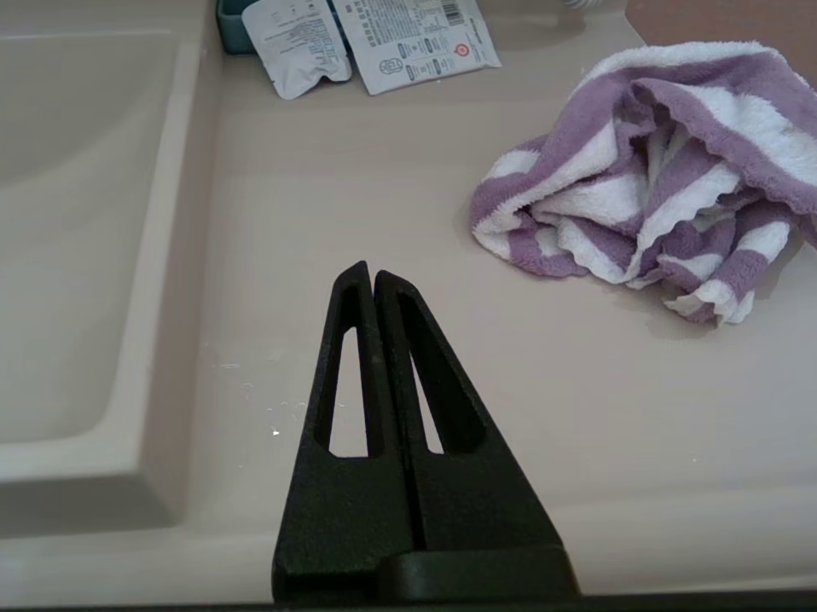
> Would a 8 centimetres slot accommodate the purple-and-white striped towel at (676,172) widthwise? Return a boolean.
False
